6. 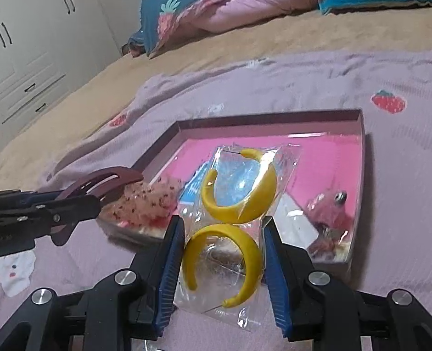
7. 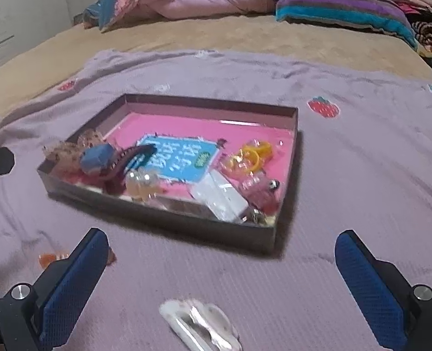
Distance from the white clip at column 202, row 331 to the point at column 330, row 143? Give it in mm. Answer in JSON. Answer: {"answer_mm": 294}
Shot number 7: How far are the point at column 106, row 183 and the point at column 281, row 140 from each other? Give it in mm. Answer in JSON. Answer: {"answer_mm": 247}
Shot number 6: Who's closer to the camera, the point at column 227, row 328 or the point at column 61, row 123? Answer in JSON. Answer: {"answer": "point at column 227, row 328"}
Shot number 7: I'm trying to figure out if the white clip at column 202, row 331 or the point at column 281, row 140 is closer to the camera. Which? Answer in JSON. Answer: {"answer": "white clip at column 202, row 331"}
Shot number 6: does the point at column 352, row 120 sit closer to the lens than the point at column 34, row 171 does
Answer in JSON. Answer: {"answer": true}
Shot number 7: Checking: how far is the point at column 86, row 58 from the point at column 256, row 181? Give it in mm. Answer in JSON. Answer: {"answer_mm": 865}
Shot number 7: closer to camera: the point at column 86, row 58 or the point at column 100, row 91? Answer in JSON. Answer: {"answer": "point at column 100, row 91"}
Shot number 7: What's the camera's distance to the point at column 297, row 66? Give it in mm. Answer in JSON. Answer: {"answer_mm": 605}
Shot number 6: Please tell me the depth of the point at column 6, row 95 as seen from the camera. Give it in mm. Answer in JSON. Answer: {"answer_mm": 1764}
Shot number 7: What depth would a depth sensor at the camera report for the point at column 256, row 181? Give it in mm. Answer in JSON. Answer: {"answer_mm": 286}
